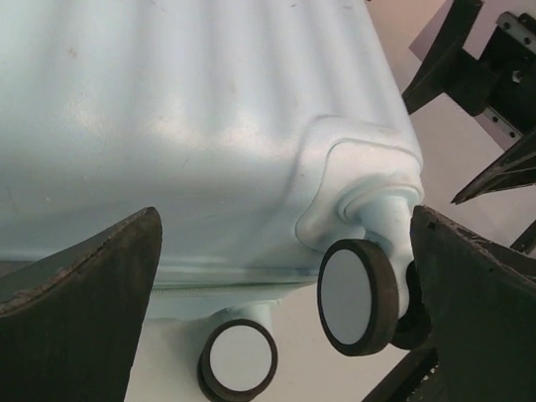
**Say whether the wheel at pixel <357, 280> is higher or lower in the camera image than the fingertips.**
lower

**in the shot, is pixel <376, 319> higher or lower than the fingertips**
lower

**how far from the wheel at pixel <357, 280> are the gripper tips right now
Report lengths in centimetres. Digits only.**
6.9

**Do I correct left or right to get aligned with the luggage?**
left

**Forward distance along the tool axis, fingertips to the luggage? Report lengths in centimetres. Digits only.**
4.7

